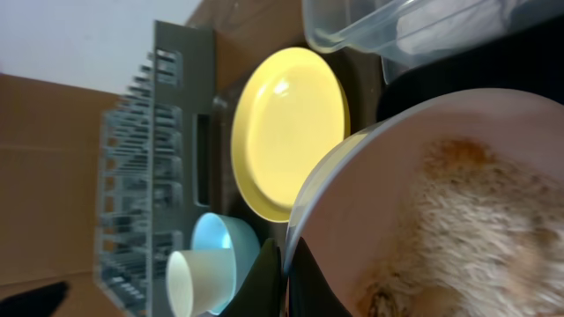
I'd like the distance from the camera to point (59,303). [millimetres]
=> The depth is 376mm.
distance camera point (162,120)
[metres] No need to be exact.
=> Its depth is about 0.43m.
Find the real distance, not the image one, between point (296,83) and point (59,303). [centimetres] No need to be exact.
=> 42cm
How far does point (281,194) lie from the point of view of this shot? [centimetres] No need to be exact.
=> Maybe 32cm.
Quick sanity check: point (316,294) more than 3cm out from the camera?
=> yes
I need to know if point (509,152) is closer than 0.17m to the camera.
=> yes
